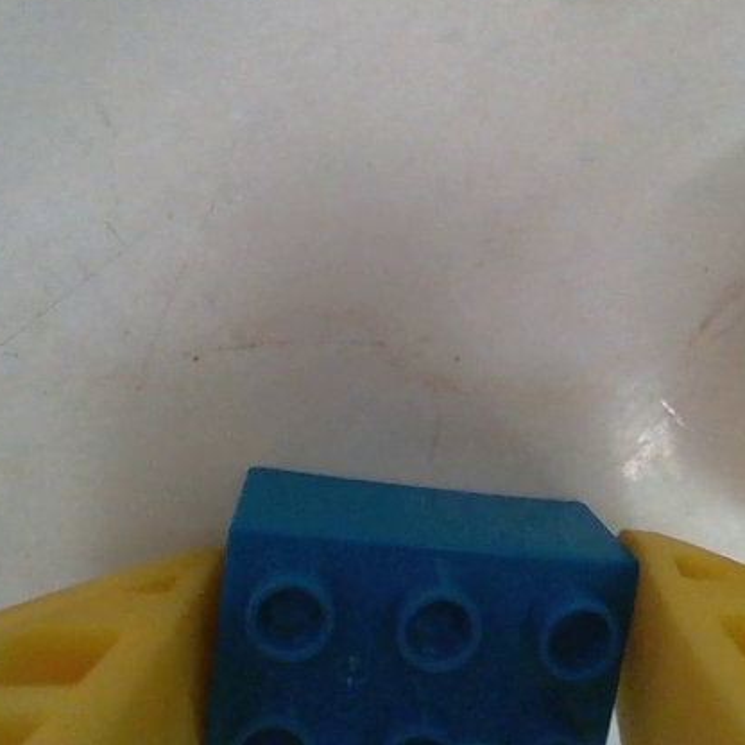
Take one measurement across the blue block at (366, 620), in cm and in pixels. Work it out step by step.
True span ≈ 4.4 cm
Edge pixels: (221, 606), (622, 646)
Span in pixels = sqrt((622 - 221)^2 + (646 - 606)^2) = 403 px
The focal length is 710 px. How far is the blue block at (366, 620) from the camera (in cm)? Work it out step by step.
Depth = focal length * true span / span in pixels = 710 * 4.4 / 403 = 7.8 cm
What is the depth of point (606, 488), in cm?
10.0
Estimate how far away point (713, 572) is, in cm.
8.0
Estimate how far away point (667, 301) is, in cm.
9.7
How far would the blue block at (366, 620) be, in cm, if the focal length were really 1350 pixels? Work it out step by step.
Depth = focal length * true span / span in pixels = 1350 * 4.4 / 403 = 14.7 cm
